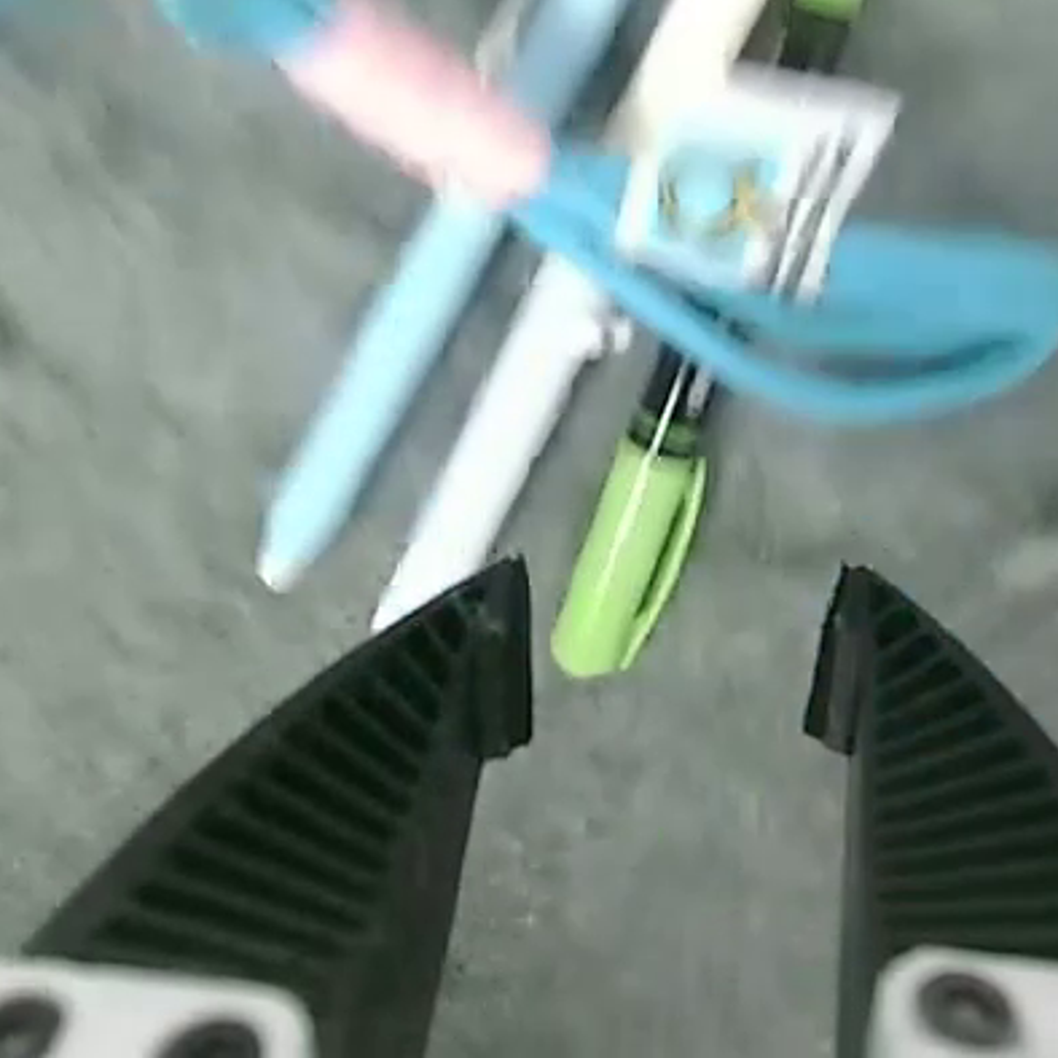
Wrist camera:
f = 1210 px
### Is the printed tag down or up from the green pen at (635,549), going by the image?
up

### In the picture, would the white pen at (565,331) be moved right or left to get to the printed tag?
right

### Take the white pen at (565,331) as the reference point: in the frame, is the green pen at (635,549) up or down from it?
down

### With fingers that open to 0.017 m, is the printed tag too wide for the gripper to close around it?
Yep

